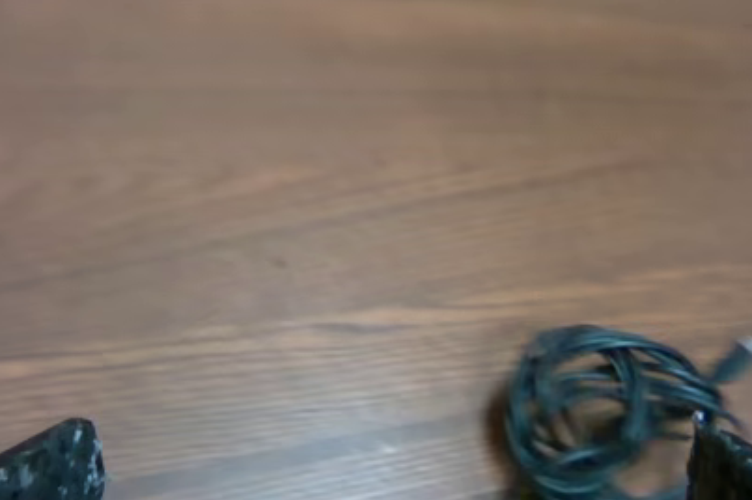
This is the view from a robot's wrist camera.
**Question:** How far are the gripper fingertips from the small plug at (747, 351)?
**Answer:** approx 30.9 centimeters

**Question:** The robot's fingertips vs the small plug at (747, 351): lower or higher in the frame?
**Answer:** lower

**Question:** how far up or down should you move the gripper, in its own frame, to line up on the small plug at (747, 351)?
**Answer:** 13.1 centimeters down

